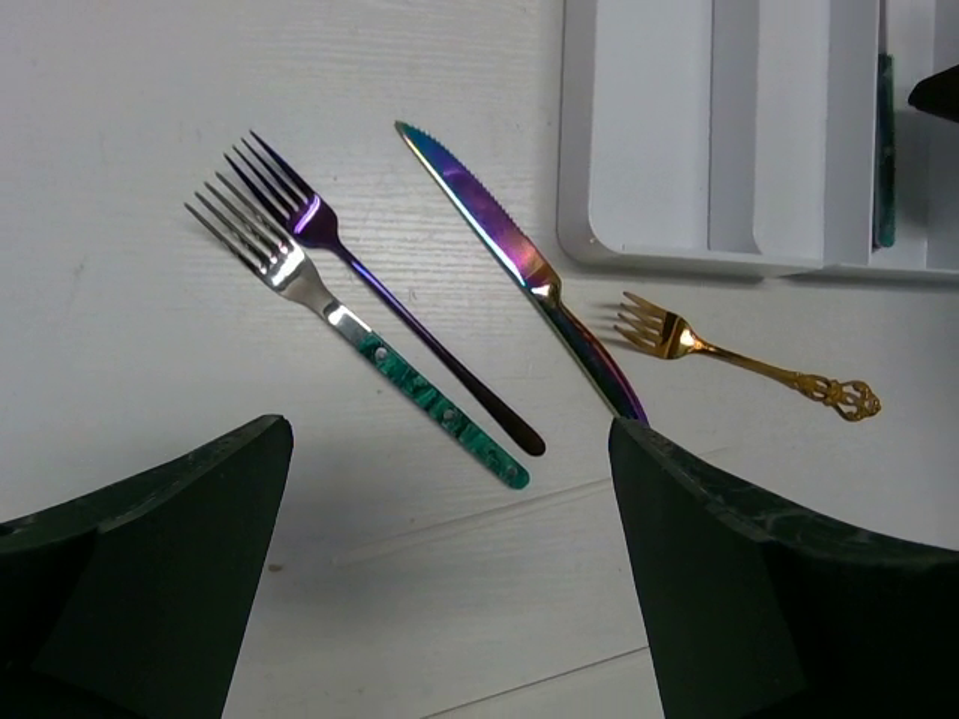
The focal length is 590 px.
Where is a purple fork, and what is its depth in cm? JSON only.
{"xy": [294, 202], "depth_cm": 28.6}
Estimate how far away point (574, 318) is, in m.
0.319
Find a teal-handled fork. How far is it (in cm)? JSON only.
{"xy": [247, 232], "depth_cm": 28.3}
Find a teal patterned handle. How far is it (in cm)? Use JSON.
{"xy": [384, 358], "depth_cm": 29.1}
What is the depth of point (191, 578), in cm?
10.0
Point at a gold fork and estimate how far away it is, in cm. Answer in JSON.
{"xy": [657, 330], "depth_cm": 33.2}
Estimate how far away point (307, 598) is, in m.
0.295
